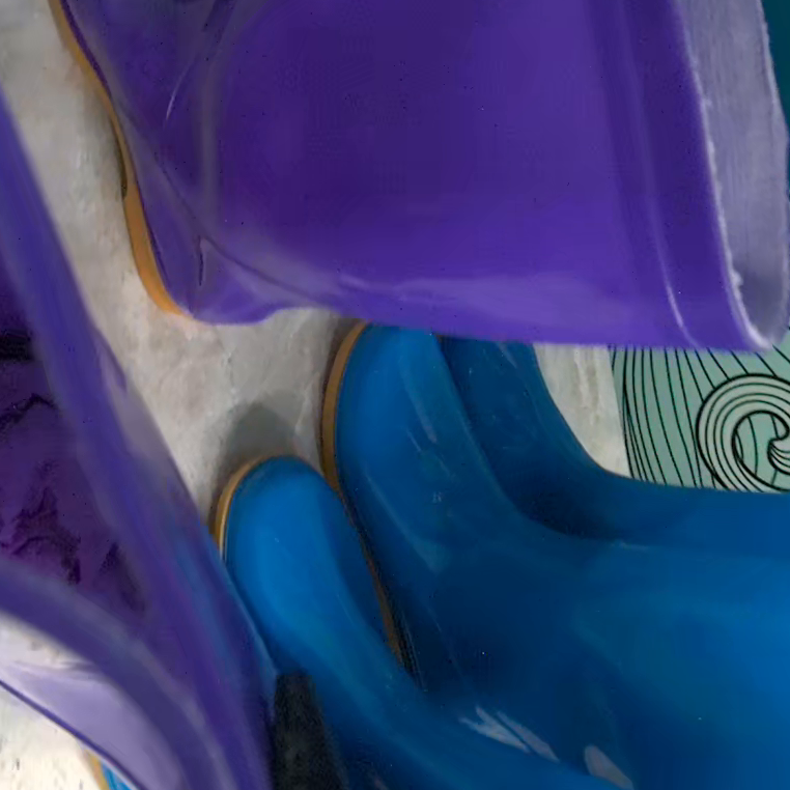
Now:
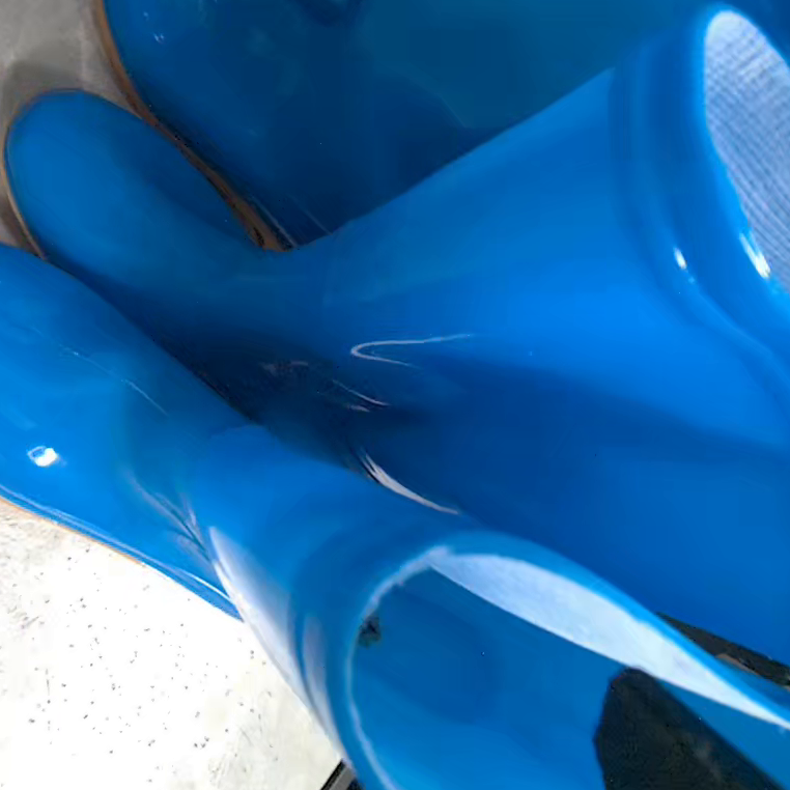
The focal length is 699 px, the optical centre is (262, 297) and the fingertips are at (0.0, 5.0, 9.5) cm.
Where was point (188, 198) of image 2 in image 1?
[360, 592]
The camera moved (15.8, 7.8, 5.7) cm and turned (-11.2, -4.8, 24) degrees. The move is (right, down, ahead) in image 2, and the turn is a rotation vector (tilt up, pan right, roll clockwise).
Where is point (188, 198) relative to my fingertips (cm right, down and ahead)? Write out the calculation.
In image 1: (360, 592)
Lens distortion: small
Corrected for the turn = (360, 592) rotated by (11.2, 4.8, -24) degrees = (493, 376)
Disparity in x = 493 - 188 = 305 px
Pixels from centre = 493 - 262 = 231 px
Depth = (focal length * move right - pixels from centre * move ahead) / disparity = (699 * 15.8 - 231 * 5.7) / 305 = (11044.2 - 1316.7) / 305 = 9727.5 / 305 = 31.9 cm
Right of the camera ~ -3.4 cm
Down from the camera ~ -4.2 cm
From the fingertips = (right, down, depth) - fingertips = (-3.4, -4.2, 31.9) - (0.0, 5.0, 9.5) = (-3.4, -9.2, 22.4) cm
Between the fingers? no
